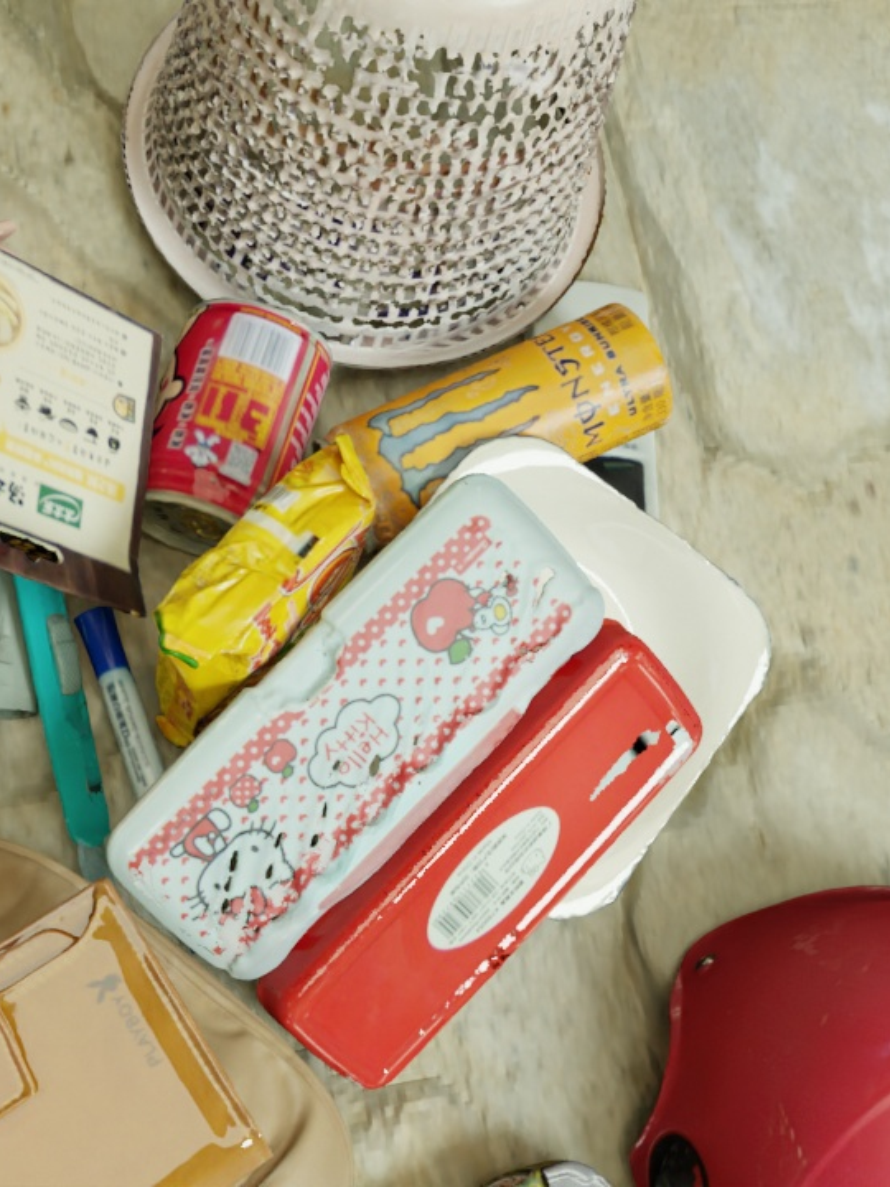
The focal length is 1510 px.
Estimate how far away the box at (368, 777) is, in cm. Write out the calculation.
Opposite edges: (597, 582), (228, 974)
Actual size ≈ 20.1 cm
Size in the image = √((597 − 228)² + (974 − 582)²) = 538 px
Distance = focal length × actual size ÷ size in the image = 1510 × 20.1 ÷ 538 = 56.4 cm
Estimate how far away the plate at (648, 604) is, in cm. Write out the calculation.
Opposite edges: (498, 439), (615, 900)
Actual size ≈ 19.8 cm
Size in the image = √((615 − 498)² + (900 − 439)²) = 476 px
Distance = focal length × actual size ÷ size in the image = 1510 × 19.8 ÷ 476 = 62.8 cm
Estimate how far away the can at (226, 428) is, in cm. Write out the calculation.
Opposite edges: (268, 309), (193, 555)
Actual size ≈ 10.8 cm
Size in the image = √((268 − 193)² + (555 − 309)²) = 257 px
Distance = focal length × actual size ÷ size in the image = 1510 × 10.8 ÷ 257 = 63.5 cm
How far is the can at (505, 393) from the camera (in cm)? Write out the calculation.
Opposite edges: (366, 475), (662, 354)
Actual size ≈ 13.6 cm
Size in the image = √((662 − 366)² + (475 − 354)²) = 320 px
Distance = focal length × actual size ÷ size in the image = 1510 × 13.6 ÷ 320 = 64.2 cm
